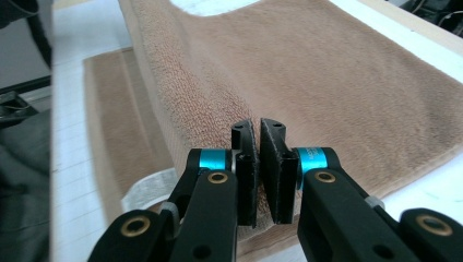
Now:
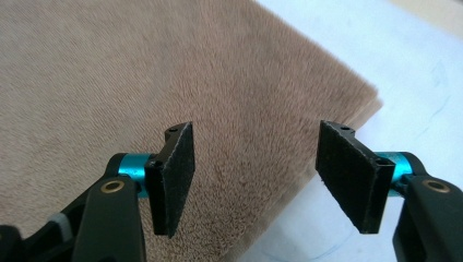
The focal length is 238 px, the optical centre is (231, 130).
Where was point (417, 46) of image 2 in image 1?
out of view
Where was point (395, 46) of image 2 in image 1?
out of view
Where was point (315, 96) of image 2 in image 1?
[454, 118]
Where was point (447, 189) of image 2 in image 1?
on the gripper
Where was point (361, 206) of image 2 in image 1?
on the gripper
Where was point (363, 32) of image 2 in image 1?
out of view
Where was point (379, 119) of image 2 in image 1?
out of view
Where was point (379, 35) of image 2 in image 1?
out of view
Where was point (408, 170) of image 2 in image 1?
on the gripper
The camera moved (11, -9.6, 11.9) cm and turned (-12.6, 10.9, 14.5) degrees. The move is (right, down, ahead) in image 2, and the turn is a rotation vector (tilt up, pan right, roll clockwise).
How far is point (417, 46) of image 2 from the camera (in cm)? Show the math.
In image 1: out of view, so can't triangulate
Depth by eye ≈ 17.0 cm
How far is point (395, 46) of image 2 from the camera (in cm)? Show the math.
In image 1: out of view, so can't triangulate
Depth by eye ≈ 17.1 cm
